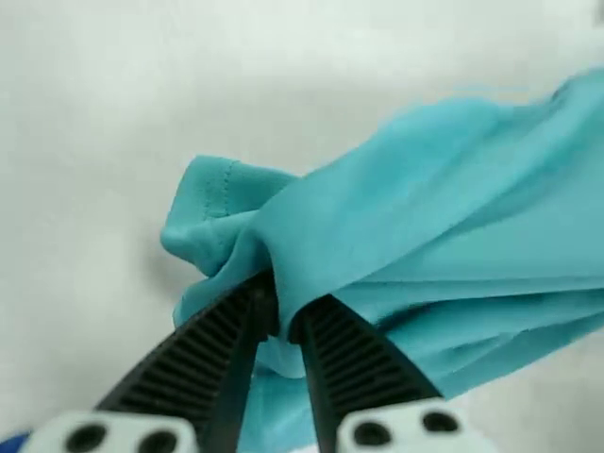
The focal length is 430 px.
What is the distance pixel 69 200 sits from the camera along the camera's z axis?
217mm

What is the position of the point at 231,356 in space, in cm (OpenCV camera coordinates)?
(-1.6, 2.9, 9.6)

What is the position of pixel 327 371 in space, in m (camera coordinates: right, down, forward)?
(0.006, 0.031, 0.093)

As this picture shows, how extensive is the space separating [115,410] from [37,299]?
179mm

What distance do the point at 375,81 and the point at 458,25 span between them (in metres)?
0.04

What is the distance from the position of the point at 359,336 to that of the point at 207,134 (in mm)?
143

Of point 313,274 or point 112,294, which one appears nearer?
point 313,274

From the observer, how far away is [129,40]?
210mm

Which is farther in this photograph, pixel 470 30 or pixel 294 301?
pixel 470 30

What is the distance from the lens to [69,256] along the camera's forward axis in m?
0.22

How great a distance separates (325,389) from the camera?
8.8 centimetres

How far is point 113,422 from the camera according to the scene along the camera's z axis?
0.07 metres

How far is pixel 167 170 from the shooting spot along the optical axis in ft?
0.70

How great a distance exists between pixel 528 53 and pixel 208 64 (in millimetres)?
150

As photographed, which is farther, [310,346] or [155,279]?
[155,279]

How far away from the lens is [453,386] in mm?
188

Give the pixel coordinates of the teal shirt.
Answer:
(444, 245)

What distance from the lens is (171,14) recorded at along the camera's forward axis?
0.682 ft
